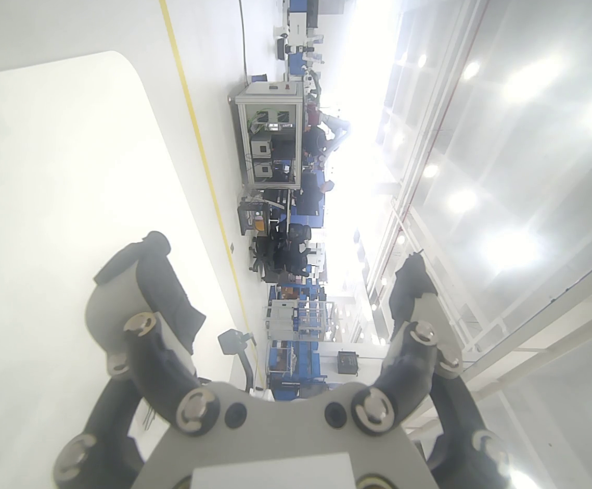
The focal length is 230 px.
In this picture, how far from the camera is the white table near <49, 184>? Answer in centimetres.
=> Somewhere near 24.3 centimetres.
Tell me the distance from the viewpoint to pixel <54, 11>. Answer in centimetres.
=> Roughly 26.6 centimetres.
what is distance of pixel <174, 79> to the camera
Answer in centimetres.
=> The depth is 171.0 centimetres.
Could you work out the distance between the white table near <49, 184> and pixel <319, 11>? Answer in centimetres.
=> Estimated: 864.1 centimetres.
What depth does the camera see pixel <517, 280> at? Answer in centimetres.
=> Depth: 419.4 centimetres.
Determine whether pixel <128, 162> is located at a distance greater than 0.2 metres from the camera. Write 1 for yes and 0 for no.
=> 1
